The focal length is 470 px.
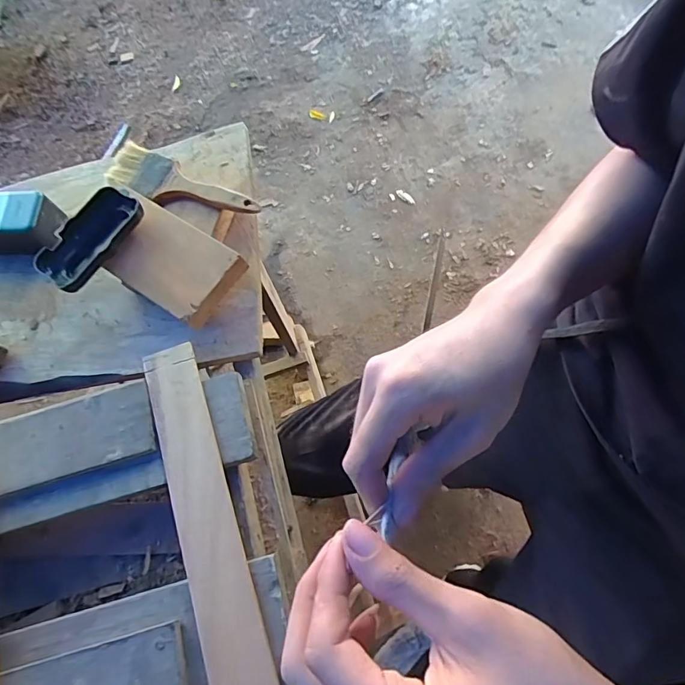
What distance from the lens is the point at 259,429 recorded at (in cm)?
46.3

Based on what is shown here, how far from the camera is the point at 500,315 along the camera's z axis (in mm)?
272

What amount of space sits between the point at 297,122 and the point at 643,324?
128.1cm

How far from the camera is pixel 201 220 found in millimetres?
514

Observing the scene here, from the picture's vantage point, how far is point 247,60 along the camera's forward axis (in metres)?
1.512

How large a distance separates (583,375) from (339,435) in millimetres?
282

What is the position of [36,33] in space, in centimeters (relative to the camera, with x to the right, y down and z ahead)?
(-99.9, -100.9, 154.7)

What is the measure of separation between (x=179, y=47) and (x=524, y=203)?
1198mm

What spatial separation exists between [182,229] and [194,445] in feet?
0.713

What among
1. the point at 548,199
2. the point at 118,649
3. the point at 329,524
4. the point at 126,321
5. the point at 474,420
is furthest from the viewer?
the point at 548,199

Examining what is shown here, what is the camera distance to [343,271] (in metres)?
1.228

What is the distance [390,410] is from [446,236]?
1079 millimetres

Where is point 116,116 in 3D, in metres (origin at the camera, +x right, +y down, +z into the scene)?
(-0.684, -0.685, 1.435)

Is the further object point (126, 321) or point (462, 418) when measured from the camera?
point (126, 321)

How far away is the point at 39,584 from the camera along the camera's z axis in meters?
0.430

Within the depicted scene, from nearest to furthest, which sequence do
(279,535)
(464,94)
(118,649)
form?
(118,649)
(279,535)
(464,94)

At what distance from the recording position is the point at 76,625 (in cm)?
36.8

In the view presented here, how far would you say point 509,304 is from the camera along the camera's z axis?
0.276 m

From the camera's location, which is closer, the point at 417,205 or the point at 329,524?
the point at 329,524

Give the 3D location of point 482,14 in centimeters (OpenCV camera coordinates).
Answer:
(44.7, -104.7, 151.0)

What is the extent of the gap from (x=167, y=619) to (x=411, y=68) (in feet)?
5.100

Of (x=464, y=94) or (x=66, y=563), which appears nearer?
(x=66, y=563)

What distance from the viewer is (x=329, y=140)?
1384 millimetres
